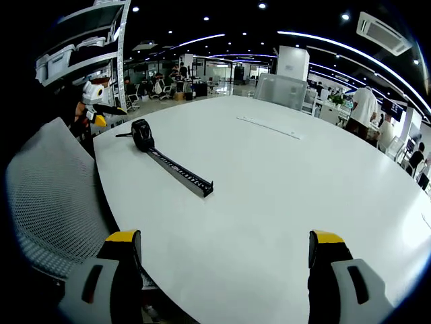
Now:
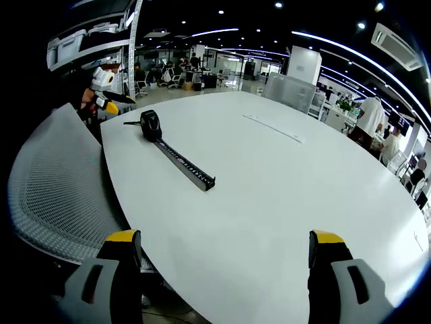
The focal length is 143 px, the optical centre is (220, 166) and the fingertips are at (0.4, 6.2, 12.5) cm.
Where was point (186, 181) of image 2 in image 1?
[182, 189]
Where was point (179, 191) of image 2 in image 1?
[175, 199]
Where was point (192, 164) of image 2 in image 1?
[187, 170]
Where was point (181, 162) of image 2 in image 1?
[176, 169]
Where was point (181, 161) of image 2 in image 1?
[176, 169]
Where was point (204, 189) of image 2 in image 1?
[202, 195]
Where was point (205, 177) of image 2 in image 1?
[202, 182]
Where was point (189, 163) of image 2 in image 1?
[184, 170]
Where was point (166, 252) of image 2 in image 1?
[165, 259]
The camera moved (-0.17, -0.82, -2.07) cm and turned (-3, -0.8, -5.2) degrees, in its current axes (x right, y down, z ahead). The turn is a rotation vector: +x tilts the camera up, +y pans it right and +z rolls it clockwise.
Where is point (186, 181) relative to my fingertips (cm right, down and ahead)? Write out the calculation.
Match in image 1: (182, 189)
Lens distortion: small
Without the rotation = (182, 189) rotated by (3, 0.8, 5.2) degrees = (183, 178)
Parallax in x = 183 - 186 = -3 px, too small to triangulate
Estimated depth ≈ 29.3 cm
Right of the camera ≈ -7.3 cm
Down from the camera ≈ 3.3 cm
From the fingertips = (right, down, depth) - fingertips = (-7.3, 3.3, 29.3) - (0.4, 6.2, 12.5) = (-7.7, -2.9, 16.8) cm
Would the fingertips close on that exact spot? no
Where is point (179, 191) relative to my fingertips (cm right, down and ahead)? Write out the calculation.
Match in image 1: (175, 199)
Lens distortion: small
Without the rotation = (175, 199) rotated by (3, 0.8, 5.2) degrees = (175, 187)
Parallax in x = 175 - 179 = -4 px, too small to triangulate
Estimated depth ≈ 27.1 cm
Right of the camera ≈ -8.2 cm
Down from the camera ≈ 5.0 cm
From the fingertips = (right, down, depth) - fingertips = (-8.2, 5.0, 27.1) - (0.4, 6.2, 12.5) = (-8.6, -1.2, 14.6) cm
Would the fingertips close on that exact spot? no
